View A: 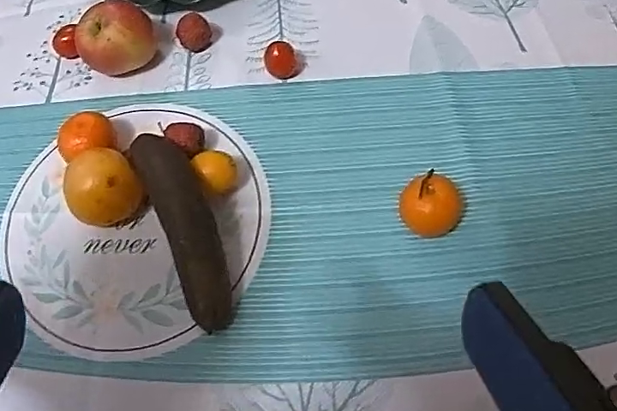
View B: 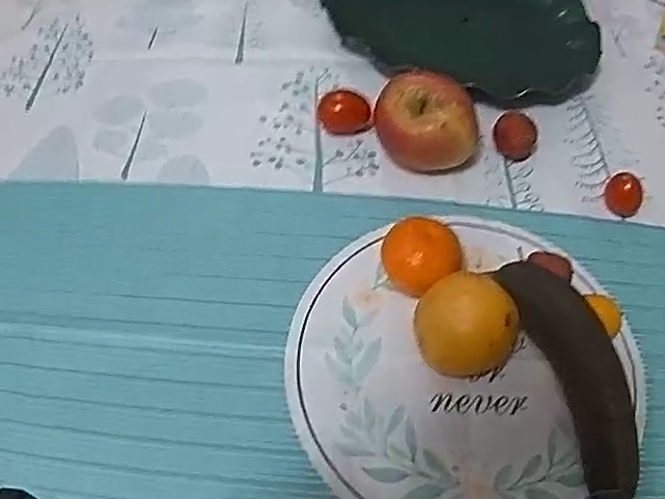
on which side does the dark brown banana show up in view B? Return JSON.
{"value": "right"}
